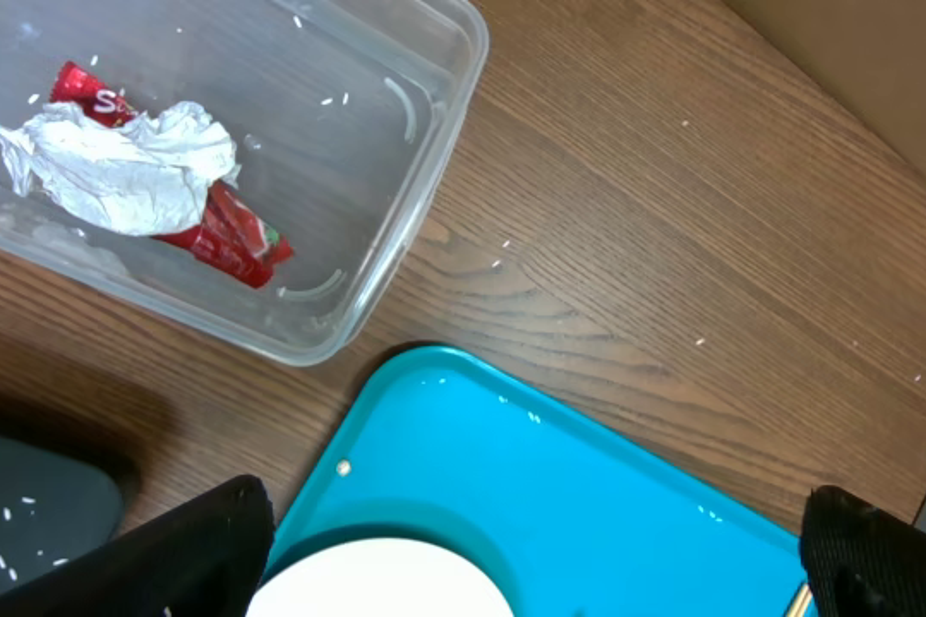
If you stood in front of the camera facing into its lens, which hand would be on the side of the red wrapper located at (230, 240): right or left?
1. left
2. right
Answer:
2.
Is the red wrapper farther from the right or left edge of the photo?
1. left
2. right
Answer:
2.
